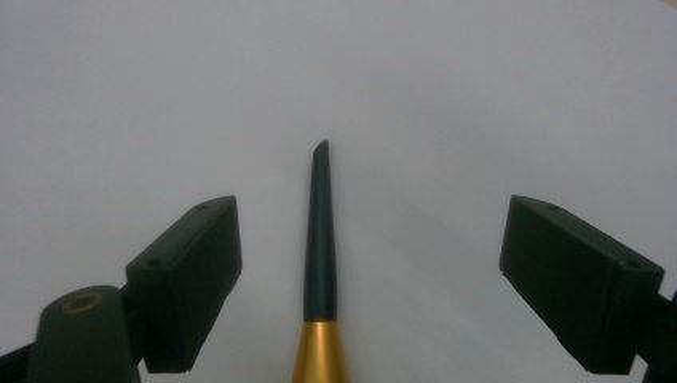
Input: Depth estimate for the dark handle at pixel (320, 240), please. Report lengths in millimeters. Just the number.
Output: 180
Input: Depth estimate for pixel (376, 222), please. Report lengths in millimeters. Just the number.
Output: 194
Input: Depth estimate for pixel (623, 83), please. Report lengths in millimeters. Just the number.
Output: 220
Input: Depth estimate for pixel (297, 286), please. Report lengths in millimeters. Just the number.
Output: 185
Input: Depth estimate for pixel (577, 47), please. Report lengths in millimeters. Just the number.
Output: 226
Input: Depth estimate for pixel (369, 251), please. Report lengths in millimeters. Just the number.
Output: 190
